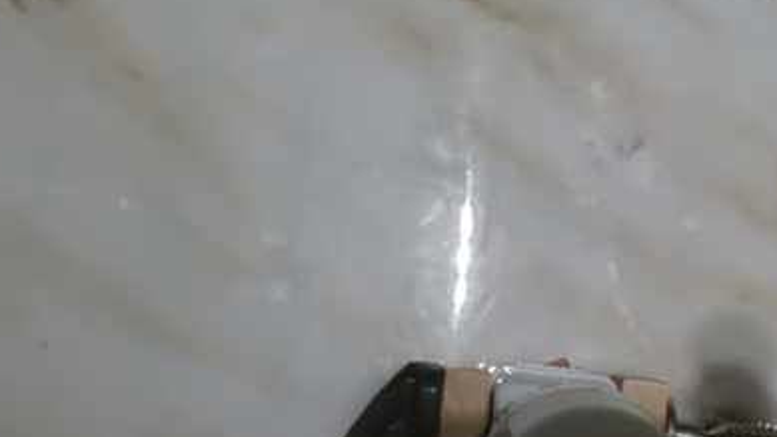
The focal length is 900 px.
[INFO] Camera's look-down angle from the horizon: 82 degrees
